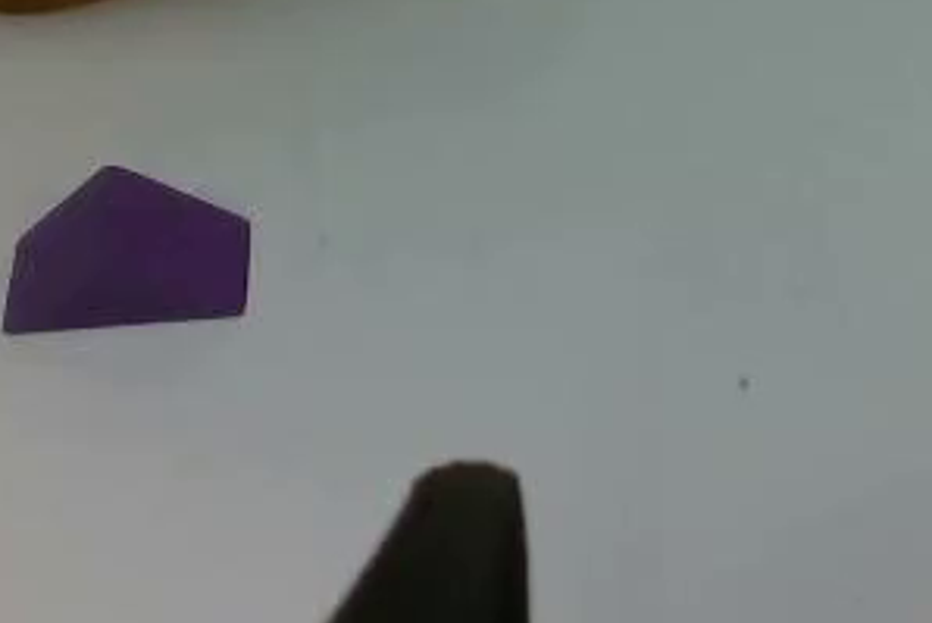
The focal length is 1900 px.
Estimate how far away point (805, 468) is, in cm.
43.2
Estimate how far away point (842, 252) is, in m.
0.471
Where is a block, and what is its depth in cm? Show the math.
Position in the image: (129, 258)
Opposite edges: (17, 250), (251, 250)
Apparent size = 251 - 17 = 234 px
Actual size: about 5.9 cm
Distance = focal length * actual size / apparent size = 1900 * 5.9 / 234 = 47.9 cm
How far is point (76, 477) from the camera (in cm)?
43.6
